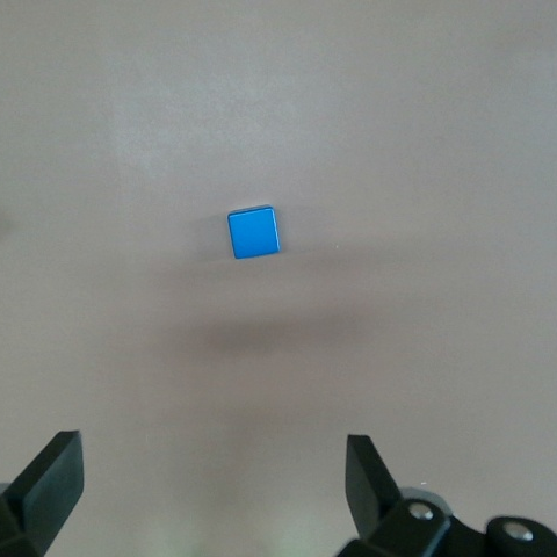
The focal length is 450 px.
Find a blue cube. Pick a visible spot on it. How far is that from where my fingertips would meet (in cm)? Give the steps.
Where the fingertips would meet: at (218, 443), depth: about 16.4 cm
Blue cube: at (253, 231), depth: about 48.8 cm
Ahead = object depth - fingertip depth = 48.8 - 16.4 = 32.4 cm
Right of the fingertips: about 1.7 cm
Down from the fingertips: about -11.3 cm
Total distance = sqrt(ahead^2 + right^2 + down^2) = sqrt(32.4^2 + 1.7^2 + (-11.3)^2) = 34.4 cm
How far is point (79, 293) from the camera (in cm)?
54.7
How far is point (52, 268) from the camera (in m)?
0.540
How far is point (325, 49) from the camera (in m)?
0.486
